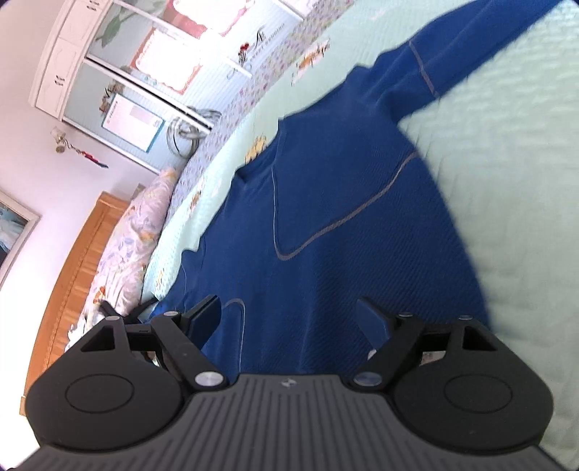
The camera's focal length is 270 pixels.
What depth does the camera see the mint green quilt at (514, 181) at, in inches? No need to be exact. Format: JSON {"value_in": 5}
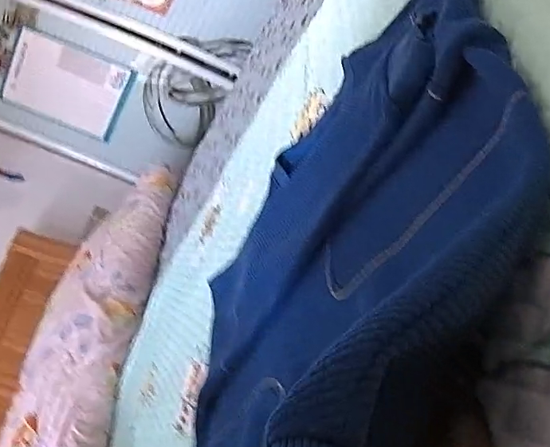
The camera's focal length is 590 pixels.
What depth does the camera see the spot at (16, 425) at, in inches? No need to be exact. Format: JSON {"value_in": 51}
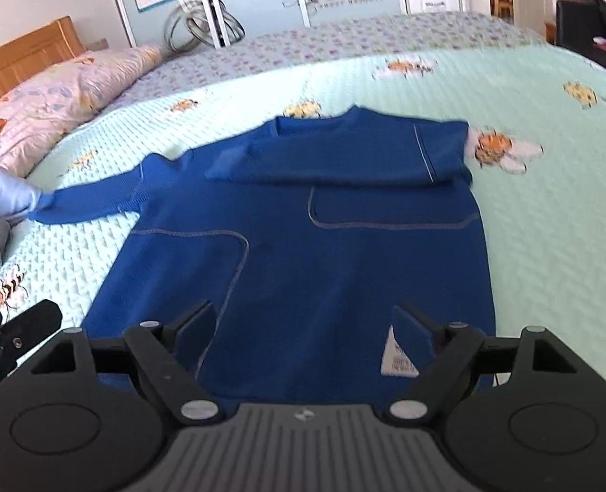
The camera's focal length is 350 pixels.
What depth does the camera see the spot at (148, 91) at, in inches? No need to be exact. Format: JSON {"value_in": 46}
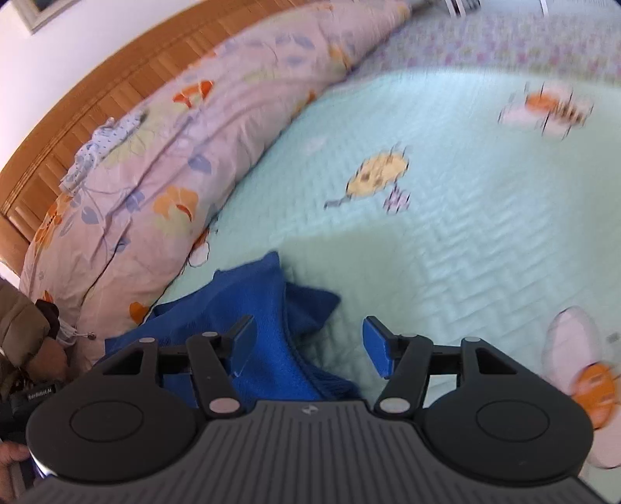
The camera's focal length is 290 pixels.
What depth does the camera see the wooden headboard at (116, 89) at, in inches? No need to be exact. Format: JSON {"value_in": 28}
